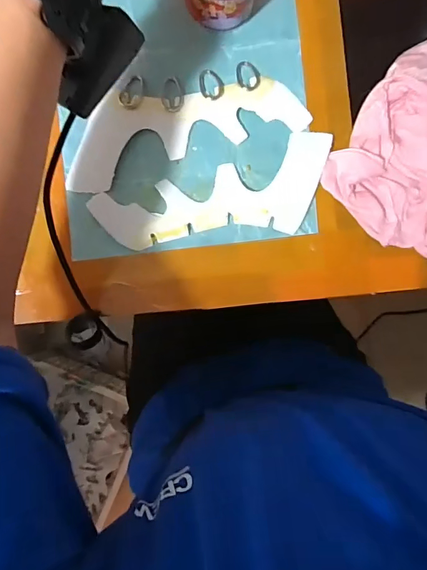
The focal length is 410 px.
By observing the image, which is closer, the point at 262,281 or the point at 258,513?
the point at 258,513

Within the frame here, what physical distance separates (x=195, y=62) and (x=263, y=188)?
129 millimetres

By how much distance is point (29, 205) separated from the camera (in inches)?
9.45

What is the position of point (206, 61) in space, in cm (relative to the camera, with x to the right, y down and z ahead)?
(-0.6, -20.0, 37.0)

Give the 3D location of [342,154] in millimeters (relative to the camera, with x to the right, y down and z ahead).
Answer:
(115, -116, 367)

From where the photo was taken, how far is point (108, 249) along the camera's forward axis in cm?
36.3

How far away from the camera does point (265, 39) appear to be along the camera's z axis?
0.374 m

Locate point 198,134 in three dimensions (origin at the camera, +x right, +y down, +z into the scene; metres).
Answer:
(-0.013, -0.135, 0.369)

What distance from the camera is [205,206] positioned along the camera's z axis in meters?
0.366

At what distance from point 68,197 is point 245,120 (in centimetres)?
17.1

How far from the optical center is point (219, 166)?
36.8cm

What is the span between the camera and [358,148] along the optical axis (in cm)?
36.9

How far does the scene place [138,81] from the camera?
366mm

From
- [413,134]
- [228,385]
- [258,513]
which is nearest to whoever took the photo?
[258,513]

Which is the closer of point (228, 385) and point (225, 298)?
point (225, 298)

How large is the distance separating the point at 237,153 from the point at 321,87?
10.0 centimetres

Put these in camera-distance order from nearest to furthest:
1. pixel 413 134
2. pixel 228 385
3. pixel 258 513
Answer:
pixel 258 513, pixel 413 134, pixel 228 385

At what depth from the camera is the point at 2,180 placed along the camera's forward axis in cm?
20.8

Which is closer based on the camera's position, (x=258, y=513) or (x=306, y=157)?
(x=258, y=513)

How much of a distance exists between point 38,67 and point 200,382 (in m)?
0.395

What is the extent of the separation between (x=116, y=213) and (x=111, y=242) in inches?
1.02

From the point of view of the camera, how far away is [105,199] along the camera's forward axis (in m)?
0.362

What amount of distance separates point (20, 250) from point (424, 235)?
331mm
